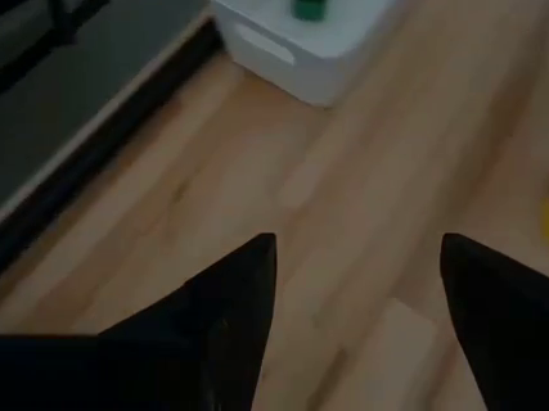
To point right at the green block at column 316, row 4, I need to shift 2.1 cm to the left and 8.0 cm up.
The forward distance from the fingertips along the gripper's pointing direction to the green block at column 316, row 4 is 32.6 cm.
